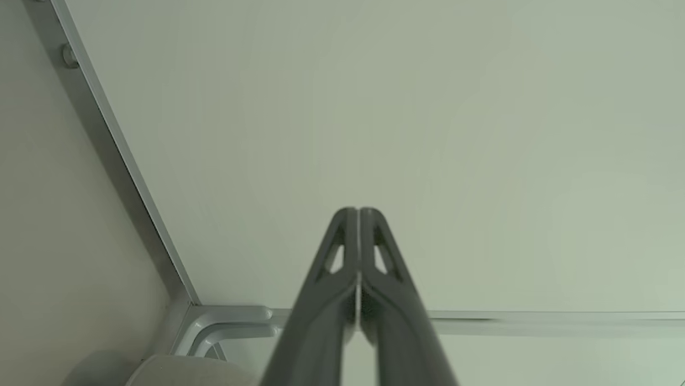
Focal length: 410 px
pixel <459, 163> distance to camera ... 63.1 cm
3D distance between pixel <483, 25> and pixel <556, 127> ... 18.5 cm
closer to camera (pixel <483, 25> vs pixel <234, 141>) ... pixel <483, 25>
distance between pixel <39, 278> and pixel <234, 141> ... 34.7 cm
